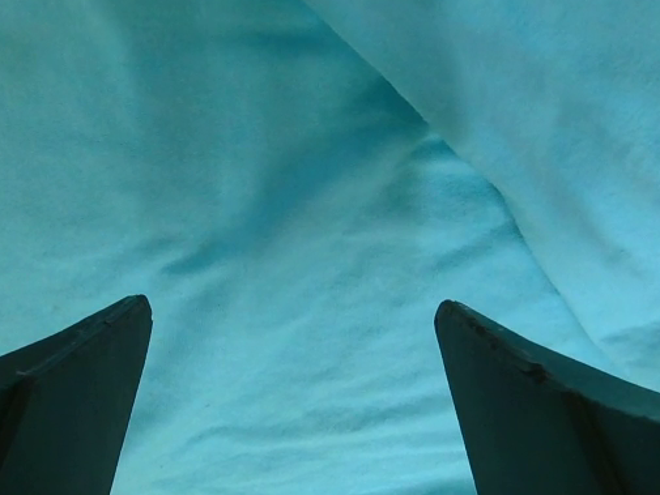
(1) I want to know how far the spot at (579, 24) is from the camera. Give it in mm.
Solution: 151 mm
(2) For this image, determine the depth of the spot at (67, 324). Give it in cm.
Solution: 18.3 cm
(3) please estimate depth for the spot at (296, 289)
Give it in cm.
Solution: 19.0 cm
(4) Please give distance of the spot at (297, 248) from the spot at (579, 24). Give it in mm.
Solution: 111 mm
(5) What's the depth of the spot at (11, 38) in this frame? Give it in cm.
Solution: 13.6 cm
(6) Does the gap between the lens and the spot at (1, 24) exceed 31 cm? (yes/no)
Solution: no
